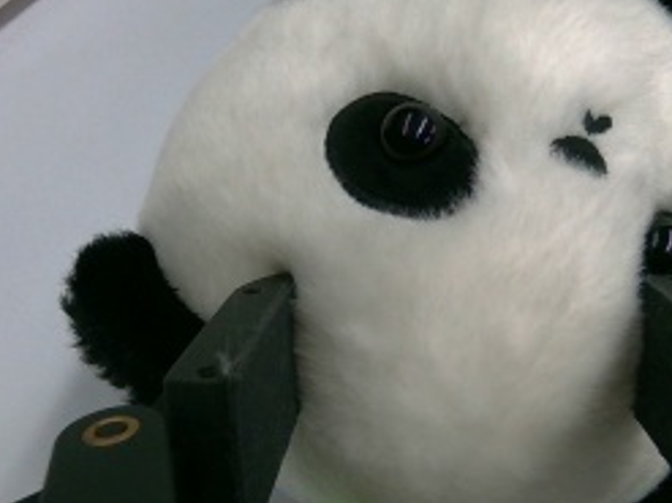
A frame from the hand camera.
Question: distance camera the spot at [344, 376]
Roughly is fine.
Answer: 0.10 metres from the camera.

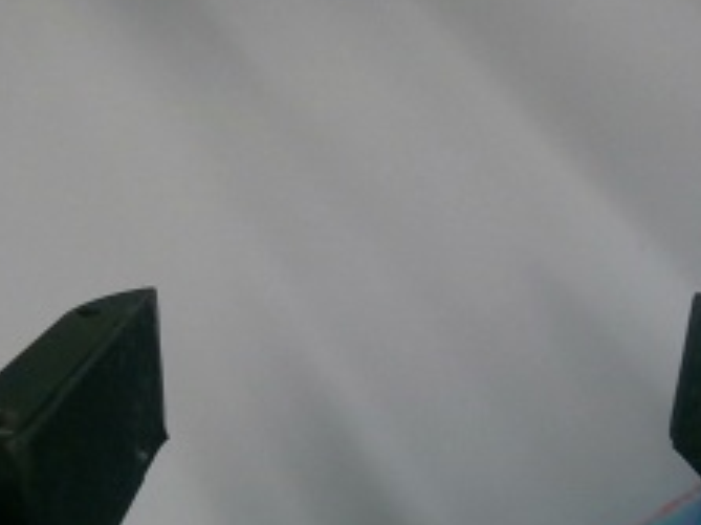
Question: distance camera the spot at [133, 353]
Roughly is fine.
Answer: 0.09 metres from the camera.

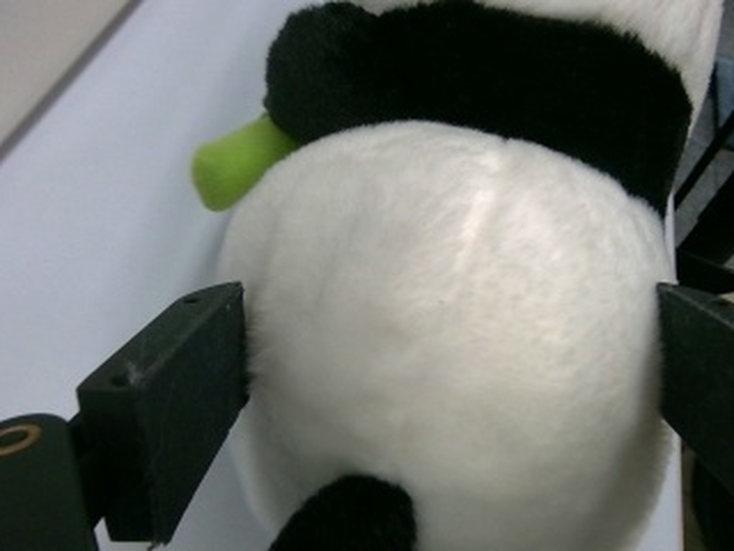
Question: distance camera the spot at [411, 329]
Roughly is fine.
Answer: 0.08 metres from the camera.

